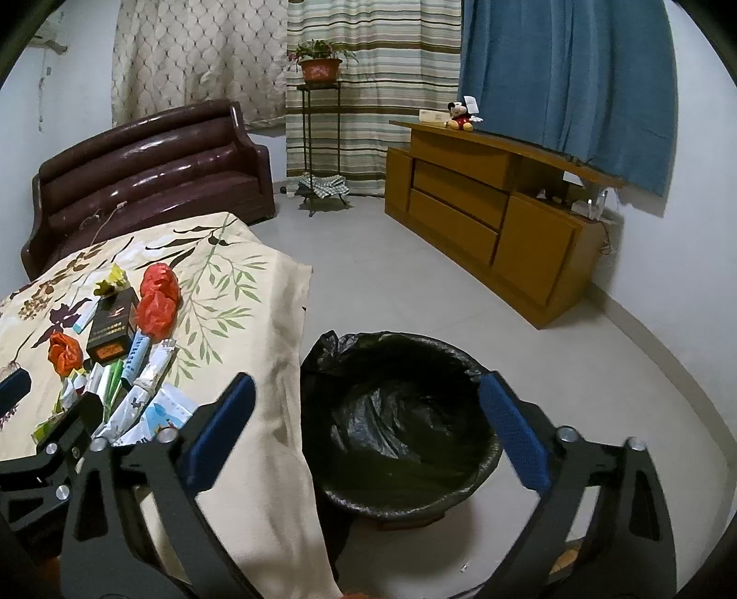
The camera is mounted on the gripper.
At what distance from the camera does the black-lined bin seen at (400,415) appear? Approx. 15.4 in
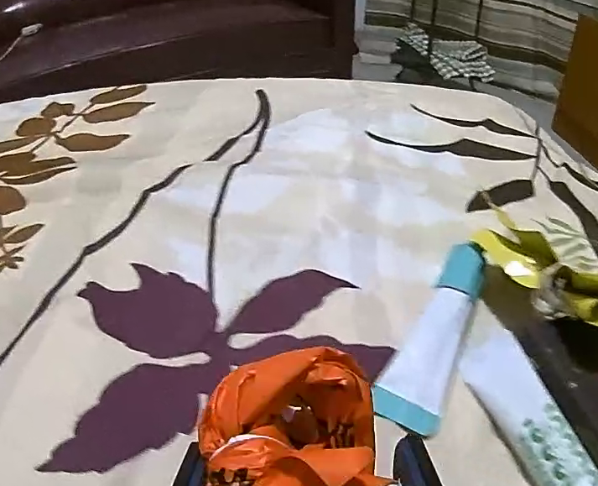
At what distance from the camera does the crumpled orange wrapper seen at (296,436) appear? Approx. 4.2 in
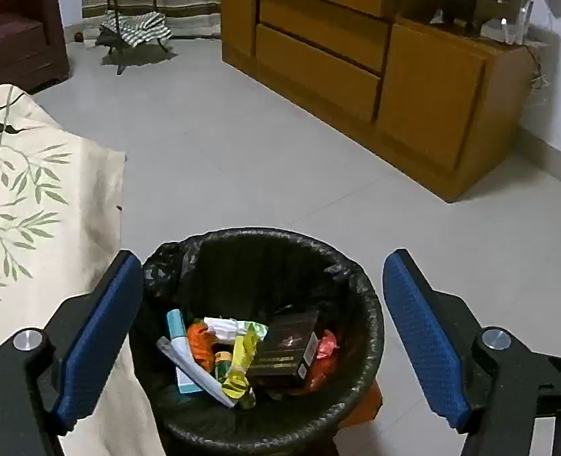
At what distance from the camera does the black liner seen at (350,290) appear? Approx. 15.6 in
